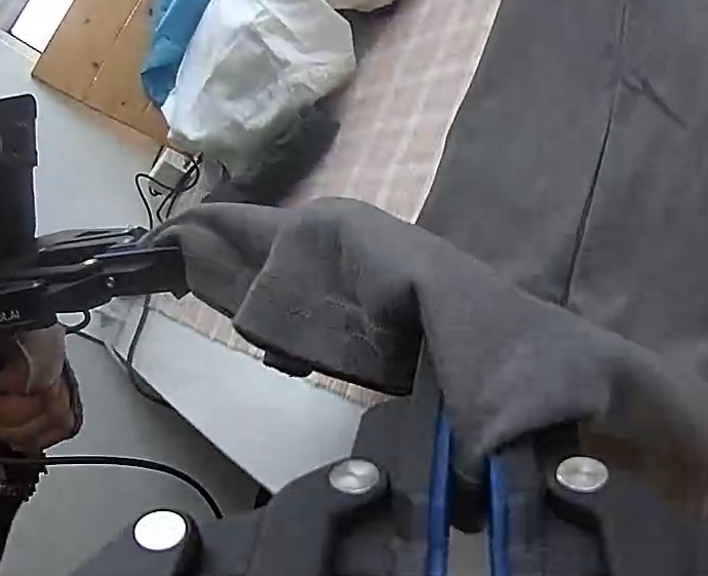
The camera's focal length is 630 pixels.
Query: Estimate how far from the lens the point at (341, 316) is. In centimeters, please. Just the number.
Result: 15.9
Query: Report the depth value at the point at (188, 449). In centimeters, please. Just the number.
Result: 92.3
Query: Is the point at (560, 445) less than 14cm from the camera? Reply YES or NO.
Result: YES.
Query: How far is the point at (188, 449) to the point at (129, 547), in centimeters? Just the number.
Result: 90.3
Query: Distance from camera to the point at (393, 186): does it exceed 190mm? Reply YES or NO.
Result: YES.
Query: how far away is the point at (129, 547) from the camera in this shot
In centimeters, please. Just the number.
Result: 7.5
